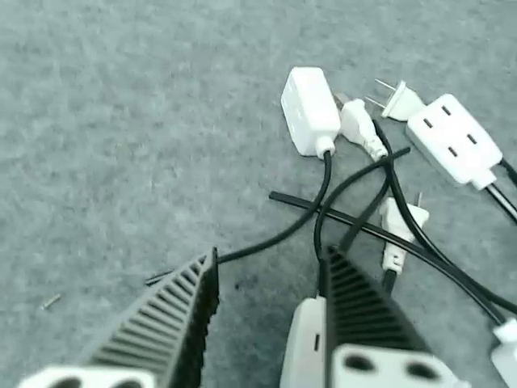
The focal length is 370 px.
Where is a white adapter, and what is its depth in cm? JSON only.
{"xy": [308, 110], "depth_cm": 16.9}
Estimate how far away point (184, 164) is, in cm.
17.3
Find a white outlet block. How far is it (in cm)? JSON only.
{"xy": [454, 140], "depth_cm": 17.5}
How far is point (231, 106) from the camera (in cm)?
18.7
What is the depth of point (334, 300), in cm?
9.2
